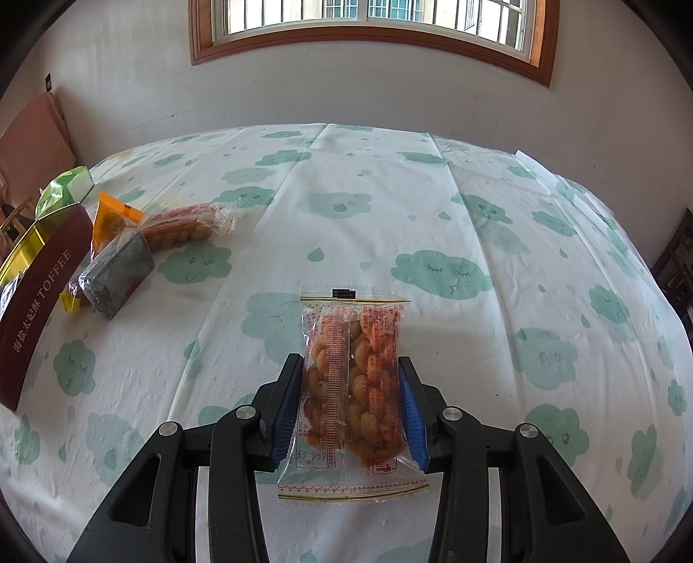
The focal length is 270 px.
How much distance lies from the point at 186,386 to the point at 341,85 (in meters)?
1.105

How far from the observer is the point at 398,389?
102mm

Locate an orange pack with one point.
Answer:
[113,221]

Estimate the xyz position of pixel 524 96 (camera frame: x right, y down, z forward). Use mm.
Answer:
(705, -785, 664)

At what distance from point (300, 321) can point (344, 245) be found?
6.9 cm

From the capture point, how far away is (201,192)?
245 mm

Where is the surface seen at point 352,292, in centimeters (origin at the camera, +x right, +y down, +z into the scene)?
(0.3, -0.1, 13.9)

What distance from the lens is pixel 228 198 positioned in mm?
233

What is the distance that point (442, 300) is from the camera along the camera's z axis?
6.23 inches

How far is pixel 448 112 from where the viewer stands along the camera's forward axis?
32.13 inches

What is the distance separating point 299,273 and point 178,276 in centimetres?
9.2

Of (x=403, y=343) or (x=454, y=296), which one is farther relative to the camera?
(x=454, y=296)

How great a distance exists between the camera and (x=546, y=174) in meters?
0.318

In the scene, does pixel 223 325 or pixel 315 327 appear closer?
pixel 315 327

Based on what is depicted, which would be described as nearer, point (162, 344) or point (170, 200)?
point (162, 344)

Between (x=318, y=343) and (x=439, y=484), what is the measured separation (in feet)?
0.285

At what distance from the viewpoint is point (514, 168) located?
0.336 m

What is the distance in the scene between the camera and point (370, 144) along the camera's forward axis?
0.333 meters

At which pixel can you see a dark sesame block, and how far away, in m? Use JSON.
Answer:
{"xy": [119, 270], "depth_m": 0.137}
